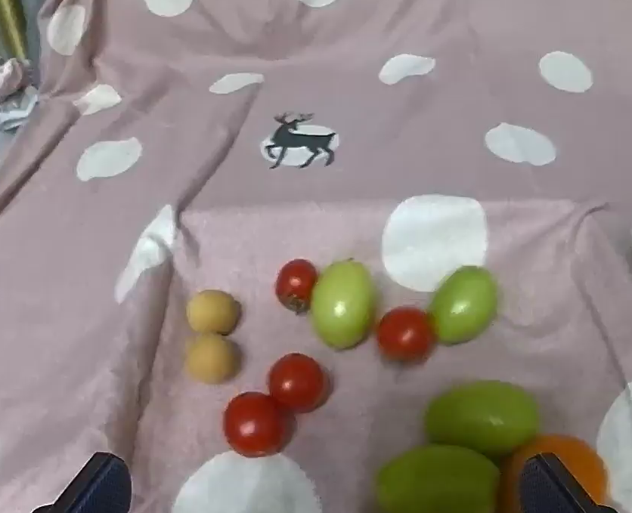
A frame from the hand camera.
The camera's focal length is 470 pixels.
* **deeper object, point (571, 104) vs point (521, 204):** point (571, 104)
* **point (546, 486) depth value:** 9 cm
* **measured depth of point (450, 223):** 28 cm
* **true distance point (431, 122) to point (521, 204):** 17 cm
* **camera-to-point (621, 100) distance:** 45 cm
